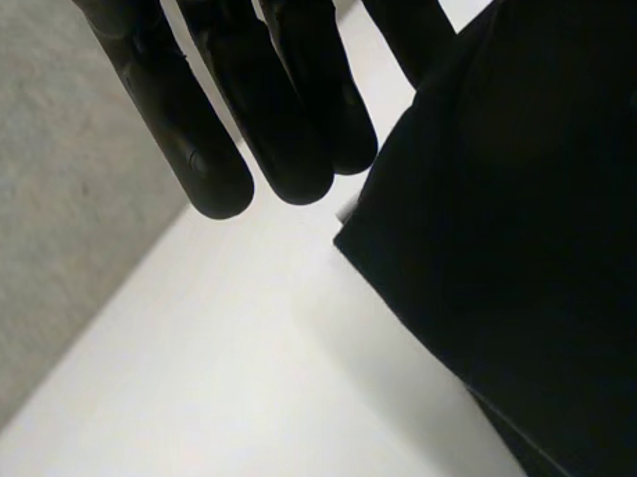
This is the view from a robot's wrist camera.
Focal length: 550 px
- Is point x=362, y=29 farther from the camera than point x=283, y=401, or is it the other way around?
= point x=362, y=29
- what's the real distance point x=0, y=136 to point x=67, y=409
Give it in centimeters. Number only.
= 28.2
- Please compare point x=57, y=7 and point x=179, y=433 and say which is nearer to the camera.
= point x=179, y=433
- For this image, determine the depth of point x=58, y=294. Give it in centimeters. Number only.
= 63.2
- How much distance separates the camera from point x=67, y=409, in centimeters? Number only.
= 57.3
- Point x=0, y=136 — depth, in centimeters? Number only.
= 56.7
